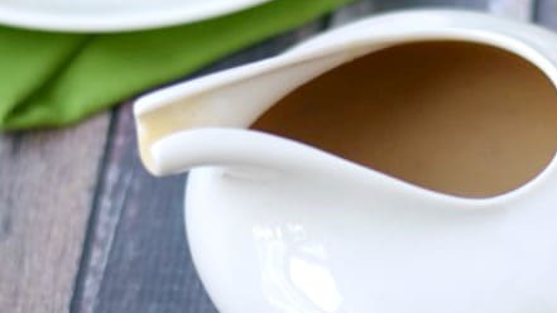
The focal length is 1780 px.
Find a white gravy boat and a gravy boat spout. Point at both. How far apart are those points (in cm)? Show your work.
White gravy boat: pixel (443, 253), depth ≈ 50.9 cm
Gravy boat spout: pixel (234, 109), depth ≈ 50.9 cm
Offset in the image plane ≈ 7.3 cm
Depth offset = 50.9 − 50.9 = 0.0 cm
Straight-line distance = √(offset in the image plane² + depth offset²) = √(7.3² + 0.0²) = 7.3 cm
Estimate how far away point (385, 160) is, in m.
0.545
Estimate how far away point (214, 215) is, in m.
0.532
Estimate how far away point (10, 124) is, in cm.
64.6
